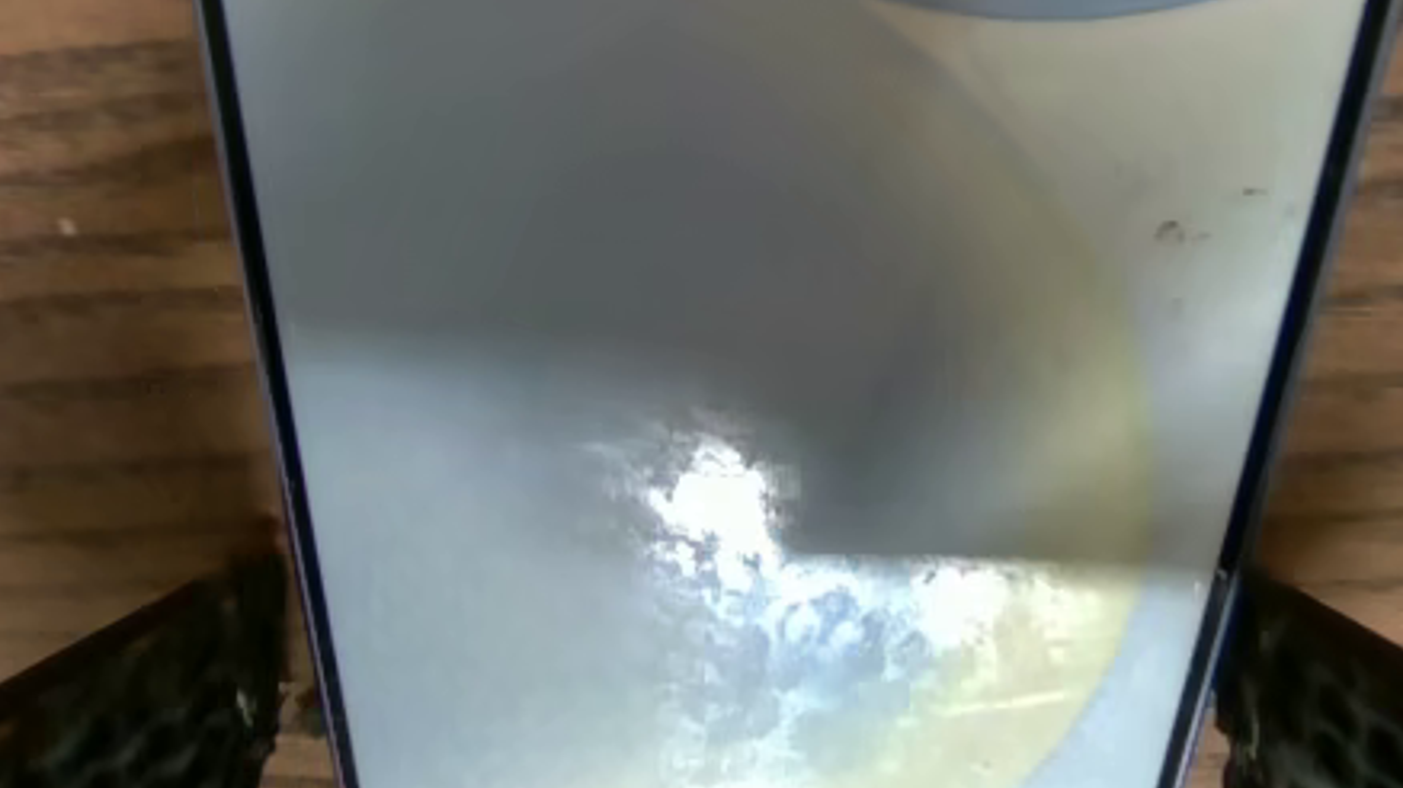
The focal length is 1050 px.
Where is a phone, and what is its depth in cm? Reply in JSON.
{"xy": [802, 17], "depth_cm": 6.7}
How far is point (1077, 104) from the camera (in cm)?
6.9
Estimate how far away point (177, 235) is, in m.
0.081
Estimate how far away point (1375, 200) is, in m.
0.078
